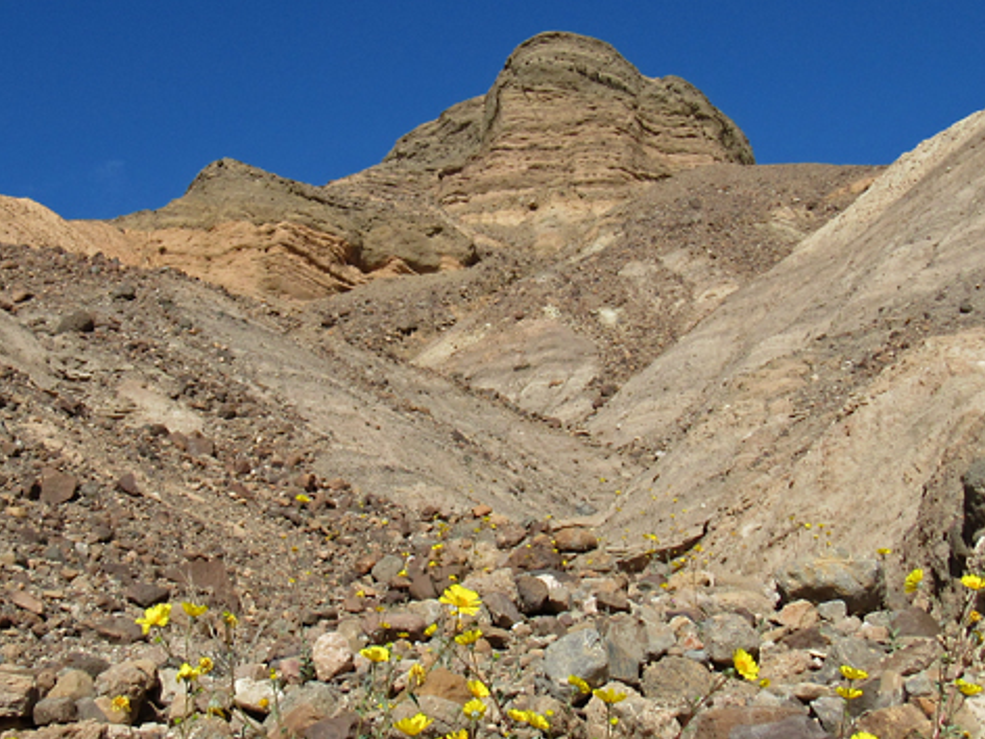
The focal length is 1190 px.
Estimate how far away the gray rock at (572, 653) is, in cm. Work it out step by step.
Endpoints: (543, 657), (608, 657)
Physical size ≈ 30.2 cm
Apparent size = 608 − 543 = 65 px
Distance from the camera = focal length × physical size / apparent size = 1190 × 30.2 / 65 = 552.9 cm
